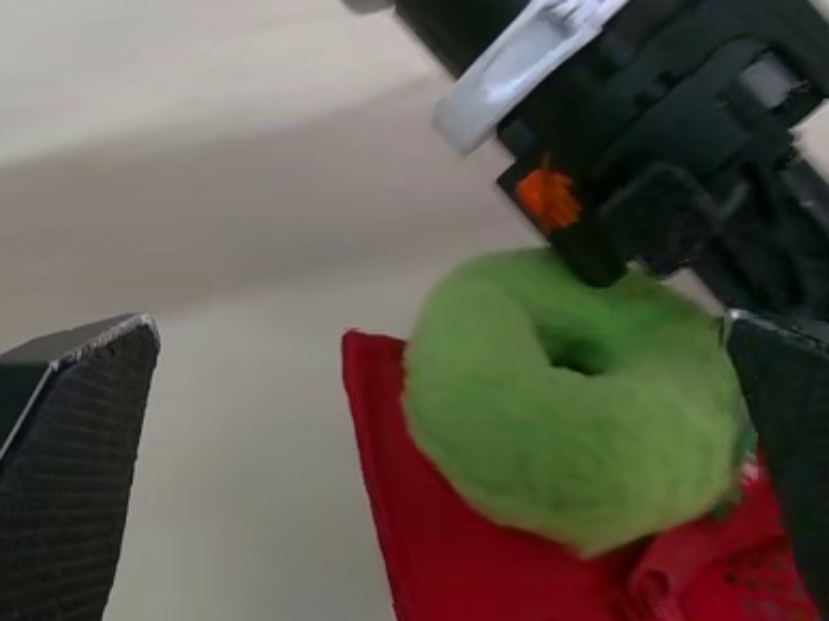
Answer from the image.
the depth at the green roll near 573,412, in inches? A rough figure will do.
about 5 inches
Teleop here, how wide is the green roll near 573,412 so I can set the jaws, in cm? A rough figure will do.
about 5 centimetres
